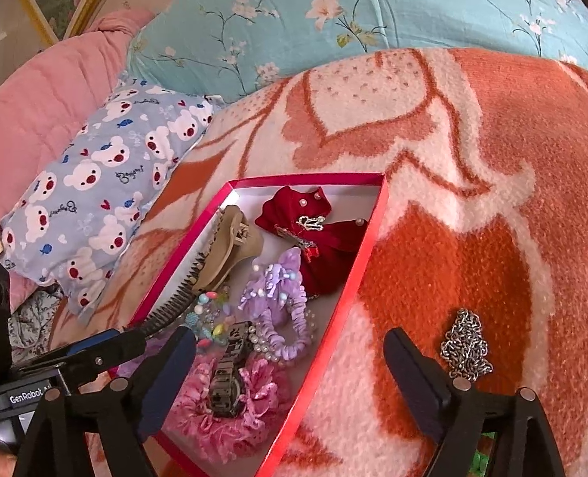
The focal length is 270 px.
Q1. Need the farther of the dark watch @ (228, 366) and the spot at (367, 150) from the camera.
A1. spot at (367, 150)

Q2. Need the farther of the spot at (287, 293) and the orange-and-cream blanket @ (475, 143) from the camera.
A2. orange-and-cream blanket @ (475, 143)

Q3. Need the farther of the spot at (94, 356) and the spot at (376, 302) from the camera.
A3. spot at (376, 302)

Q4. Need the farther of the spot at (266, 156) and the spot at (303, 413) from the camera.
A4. spot at (266, 156)

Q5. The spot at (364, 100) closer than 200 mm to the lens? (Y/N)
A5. N.

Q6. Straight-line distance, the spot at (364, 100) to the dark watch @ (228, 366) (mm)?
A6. 382

